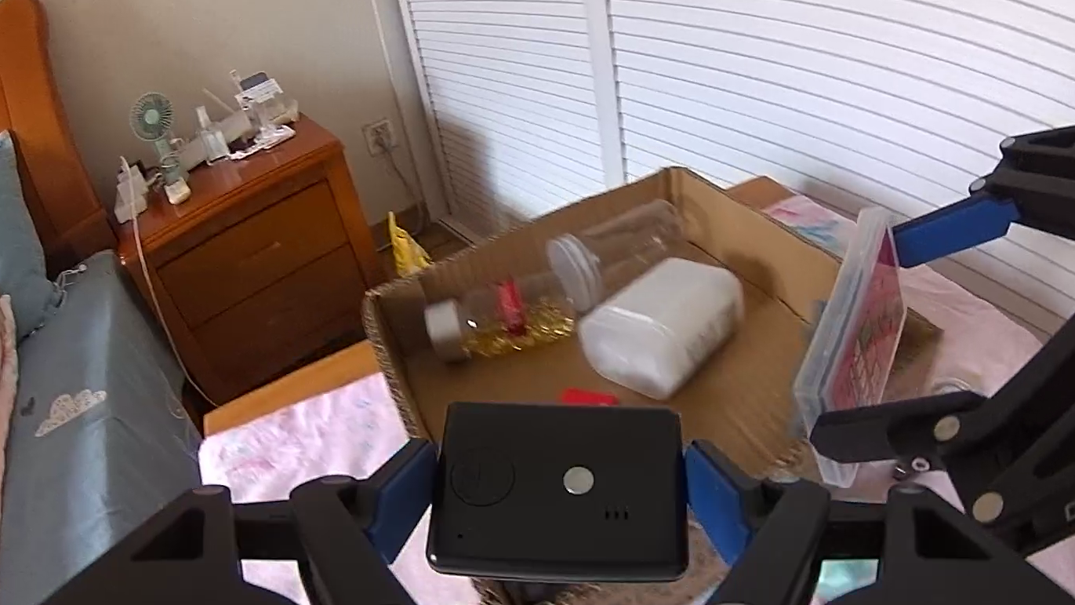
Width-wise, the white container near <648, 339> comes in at 0.062m.
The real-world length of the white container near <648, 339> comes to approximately 0.094m.
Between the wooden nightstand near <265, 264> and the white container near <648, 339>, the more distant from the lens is the wooden nightstand.
